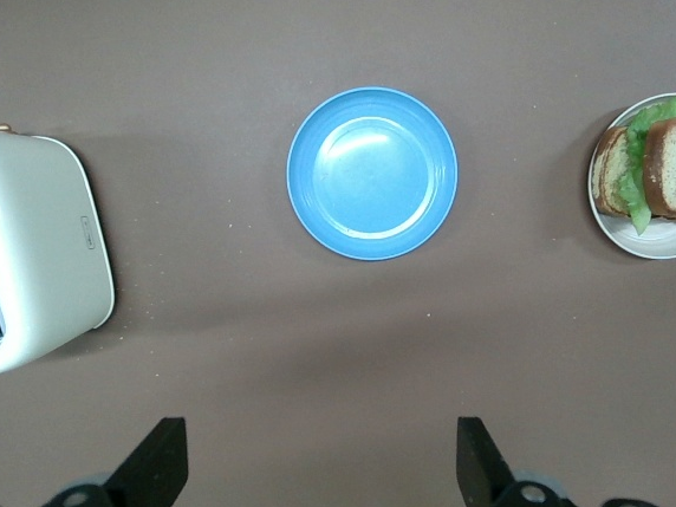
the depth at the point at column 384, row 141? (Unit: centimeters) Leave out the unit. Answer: 53.6
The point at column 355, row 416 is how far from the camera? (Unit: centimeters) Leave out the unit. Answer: 59.7
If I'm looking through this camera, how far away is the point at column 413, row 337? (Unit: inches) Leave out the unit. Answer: 22.9
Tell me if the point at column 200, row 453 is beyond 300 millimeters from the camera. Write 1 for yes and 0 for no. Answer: 1
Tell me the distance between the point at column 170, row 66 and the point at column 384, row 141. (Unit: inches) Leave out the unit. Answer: 10.3
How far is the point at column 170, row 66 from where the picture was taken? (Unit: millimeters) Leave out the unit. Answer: 530
